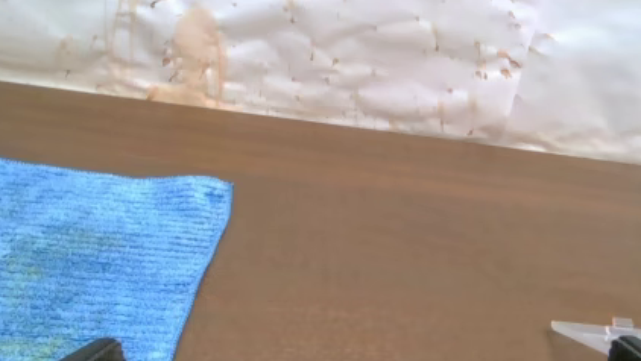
what is distance of the spot at <216, 252> to the camera
(Unit: cm)
Answer: 38.3
Depth of the spot at <251, 278> from the viewer in cm?
Answer: 36.2
How far from the camera would you say the spot at <336, 119> is in cm?
Answer: 62.8
How far apart, point to point, are the spot at <336, 119> and the spot at <251, 278> in cm?
Answer: 31.3
Please tell me the depth of the spot at <178, 332> as seen from the camera. (Unit: cm)
Answer: 30.9
